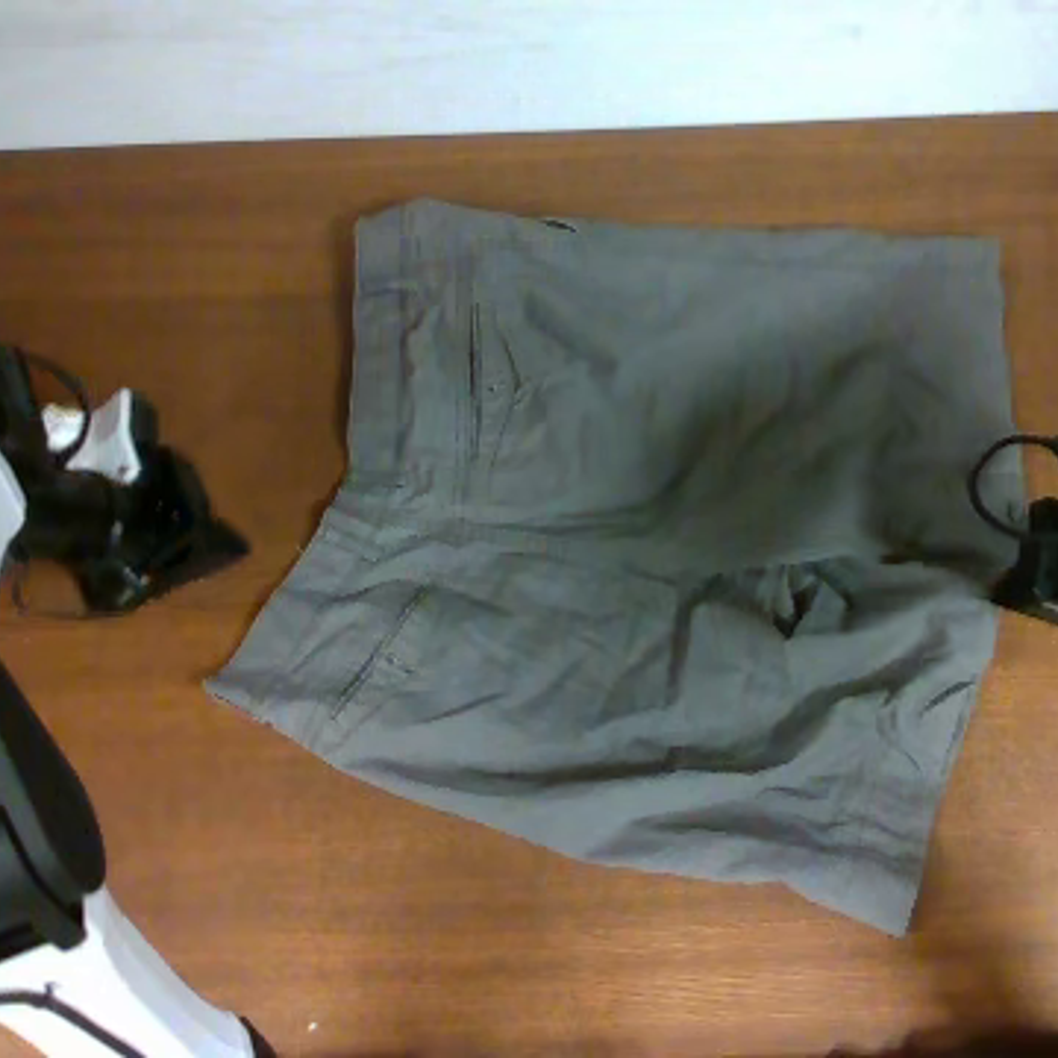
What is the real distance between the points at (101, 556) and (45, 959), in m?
0.31
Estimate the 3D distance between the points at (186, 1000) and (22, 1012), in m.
0.11
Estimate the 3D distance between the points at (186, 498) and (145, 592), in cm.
7.0
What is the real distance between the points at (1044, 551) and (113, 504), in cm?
55.3
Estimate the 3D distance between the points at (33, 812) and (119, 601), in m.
0.35
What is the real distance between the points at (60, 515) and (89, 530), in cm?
2.2
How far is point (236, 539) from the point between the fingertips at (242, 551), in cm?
1.4
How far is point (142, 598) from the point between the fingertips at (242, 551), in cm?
9.2
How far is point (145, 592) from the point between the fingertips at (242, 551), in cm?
9.3
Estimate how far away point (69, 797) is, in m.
0.53
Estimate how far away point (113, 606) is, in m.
0.83
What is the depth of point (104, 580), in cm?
83.3
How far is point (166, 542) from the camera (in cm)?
81.4
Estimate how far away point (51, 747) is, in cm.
53.2
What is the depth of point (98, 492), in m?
0.78
